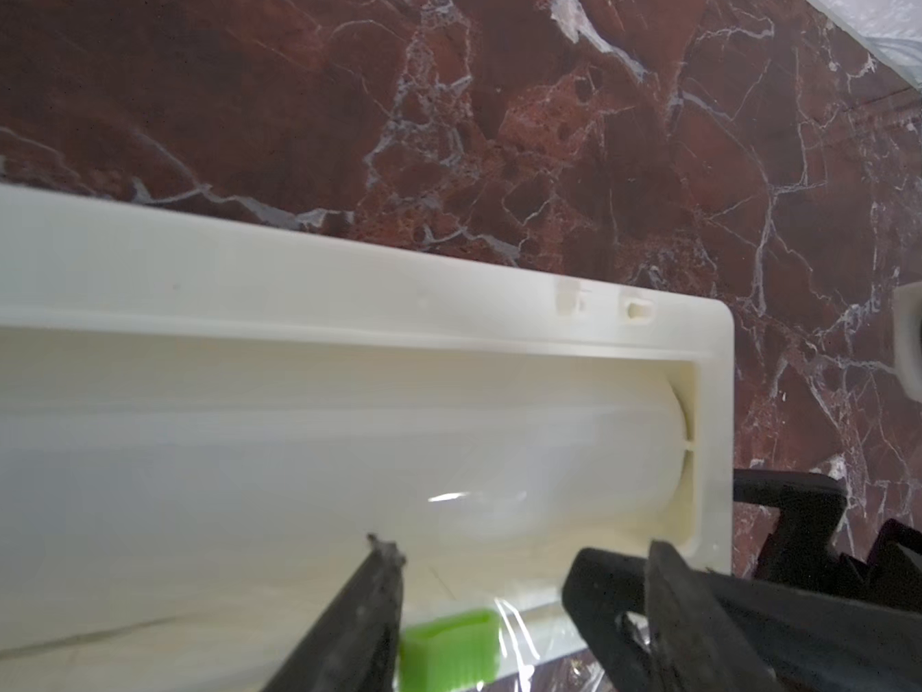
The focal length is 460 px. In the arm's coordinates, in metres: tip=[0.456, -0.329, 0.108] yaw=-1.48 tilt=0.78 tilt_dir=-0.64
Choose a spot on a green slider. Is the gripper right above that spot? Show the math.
Green slider: pixel (449, 653)
Where the gripper would land: (387, 472)
Error right in the picture ≈ -0.013 m, ignoring height (the point only appears right of the landing spot because of the viewpoint)
Error up in the picture ≈ -0.017 m
Picture right, in the arm's axes = (cos(yaw), sin(yaw)) = (cos(-1.48), sin(-1.48)) = (0.091, -0.996)
Picture up, in the arm's axes = (-sin(yaw), cos(yaw)) = (0.996, 0.091)
Move = error right × picture right + error up × picture up = -0.013 × (0.091, -0.996) + (-0.017) × (0.996, 0.091) = (-0.018, 0.011) m
Target = tip + move = (0.456, -0.329) + (-0.018, 0.011) = (0.438, -0.318) m
Length of the move = √((-0.018)² + 0.011²) = 0.021 m
Lined up (within 0.02 m)? 0.021 ≥ 0.02, so no
